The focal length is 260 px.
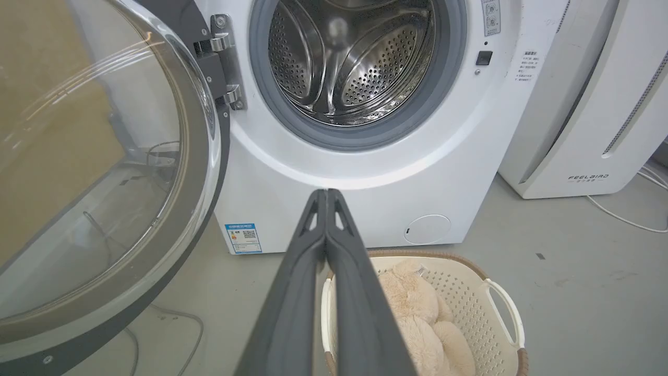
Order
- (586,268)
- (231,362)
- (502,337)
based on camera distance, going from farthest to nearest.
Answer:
(586,268) > (231,362) > (502,337)

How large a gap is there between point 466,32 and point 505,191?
68.6 cm

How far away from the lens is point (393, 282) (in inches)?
18.80

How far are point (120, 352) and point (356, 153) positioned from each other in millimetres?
631

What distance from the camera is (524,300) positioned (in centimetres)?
56.9

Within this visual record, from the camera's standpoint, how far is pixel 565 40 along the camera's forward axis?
2.029 feet

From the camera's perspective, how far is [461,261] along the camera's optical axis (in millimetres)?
486

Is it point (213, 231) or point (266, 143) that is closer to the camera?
point (266, 143)

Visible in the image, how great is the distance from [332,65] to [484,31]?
464 millimetres

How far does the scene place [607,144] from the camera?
68.1 cm

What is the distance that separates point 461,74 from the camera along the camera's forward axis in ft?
1.393

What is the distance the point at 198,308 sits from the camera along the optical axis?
573 mm

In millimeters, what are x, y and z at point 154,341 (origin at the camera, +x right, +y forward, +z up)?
(-370, 518, -336)

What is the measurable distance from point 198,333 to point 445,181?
0.616m

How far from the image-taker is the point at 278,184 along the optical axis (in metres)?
0.521

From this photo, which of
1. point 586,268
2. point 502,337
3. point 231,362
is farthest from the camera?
point 586,268

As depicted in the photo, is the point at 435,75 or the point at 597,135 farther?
the point at 597,135

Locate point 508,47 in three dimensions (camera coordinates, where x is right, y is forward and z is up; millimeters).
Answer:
(283, 391, 213)

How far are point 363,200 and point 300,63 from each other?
0.463 meters

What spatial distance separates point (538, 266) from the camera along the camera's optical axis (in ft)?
2.090

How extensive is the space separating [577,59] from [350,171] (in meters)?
0.644

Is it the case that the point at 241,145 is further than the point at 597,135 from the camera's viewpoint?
No

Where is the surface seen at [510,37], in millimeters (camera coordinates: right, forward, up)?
(280, 382, 225)
